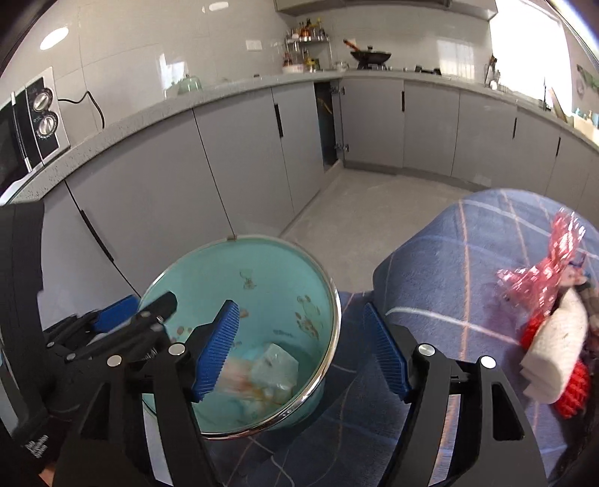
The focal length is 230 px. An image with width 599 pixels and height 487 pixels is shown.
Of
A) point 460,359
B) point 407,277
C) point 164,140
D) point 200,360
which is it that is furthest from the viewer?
point 164,140

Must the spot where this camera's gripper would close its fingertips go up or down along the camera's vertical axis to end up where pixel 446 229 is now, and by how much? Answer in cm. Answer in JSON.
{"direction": "up", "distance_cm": 5.4}

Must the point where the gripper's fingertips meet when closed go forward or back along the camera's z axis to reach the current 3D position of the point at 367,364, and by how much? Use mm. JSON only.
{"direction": "forward", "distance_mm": 21}

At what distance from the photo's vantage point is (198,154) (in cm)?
58.8

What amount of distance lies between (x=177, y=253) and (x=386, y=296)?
60.6 centimetres

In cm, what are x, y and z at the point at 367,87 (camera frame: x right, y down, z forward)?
(45.8, -106.9, 123.5)

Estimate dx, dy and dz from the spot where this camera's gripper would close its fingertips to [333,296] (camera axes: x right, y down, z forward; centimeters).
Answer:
(2.8, 0.6, 6.4)

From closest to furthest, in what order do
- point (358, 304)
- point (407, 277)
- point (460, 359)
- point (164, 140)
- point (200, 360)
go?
point (200, 360) < point (460, 359) < point (407, 277) < point (358, 304) < point (164, 140)

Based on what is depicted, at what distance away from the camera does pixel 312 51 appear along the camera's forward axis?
1.57 m

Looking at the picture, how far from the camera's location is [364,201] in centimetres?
138.5

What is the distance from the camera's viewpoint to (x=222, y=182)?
27.87 inches

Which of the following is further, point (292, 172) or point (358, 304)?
point (292, 172)

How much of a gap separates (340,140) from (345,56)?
0.89m

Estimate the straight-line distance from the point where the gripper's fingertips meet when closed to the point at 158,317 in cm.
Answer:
9.7

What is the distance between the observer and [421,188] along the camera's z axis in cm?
143.5

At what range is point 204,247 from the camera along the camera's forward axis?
0.27 meters

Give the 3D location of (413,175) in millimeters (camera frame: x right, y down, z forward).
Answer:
(851, -533, 1522)

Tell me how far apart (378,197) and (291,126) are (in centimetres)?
74.4

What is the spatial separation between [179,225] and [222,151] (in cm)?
27.1

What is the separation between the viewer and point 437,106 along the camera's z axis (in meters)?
1.10

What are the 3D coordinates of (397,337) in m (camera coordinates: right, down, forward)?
(0.039, 0.036, 0.082)

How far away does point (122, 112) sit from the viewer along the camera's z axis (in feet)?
2.27

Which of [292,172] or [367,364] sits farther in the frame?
[292,172]

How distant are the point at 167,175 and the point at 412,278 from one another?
23.67 inches

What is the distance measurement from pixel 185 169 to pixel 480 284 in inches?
26.67

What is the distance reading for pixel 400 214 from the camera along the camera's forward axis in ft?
4.12
